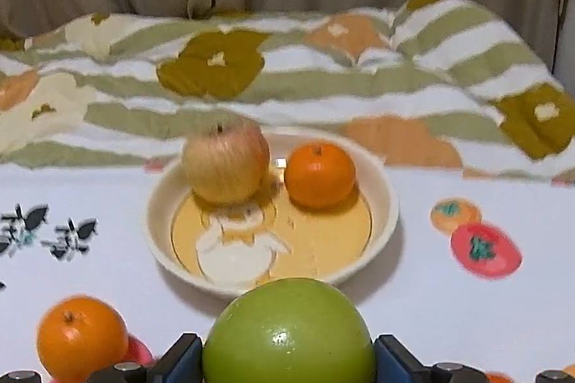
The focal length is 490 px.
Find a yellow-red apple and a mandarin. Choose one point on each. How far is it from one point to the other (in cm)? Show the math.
Yellow-red apple: pixel (227, 160), depth ≈ 37.1 cm
Mandarin: pixel (319, 176), depth ≈ 38.2 cm
Gap in the image plane ≈ 7.3 cm
Depth gap = 38.2 - 37.1 = 1.1 cm
Distance = sqrt(gap in the image plane^2 + depth gap^2) = sqrt(7.3^2 + 1.1^2) = 7.4 cm
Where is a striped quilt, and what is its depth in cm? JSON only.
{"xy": [212, 76], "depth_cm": 98.2}
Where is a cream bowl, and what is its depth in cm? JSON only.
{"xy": [381, 226], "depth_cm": 36.0}
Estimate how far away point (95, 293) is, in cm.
35.7
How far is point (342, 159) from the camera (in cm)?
38.8
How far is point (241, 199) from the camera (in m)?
0.398
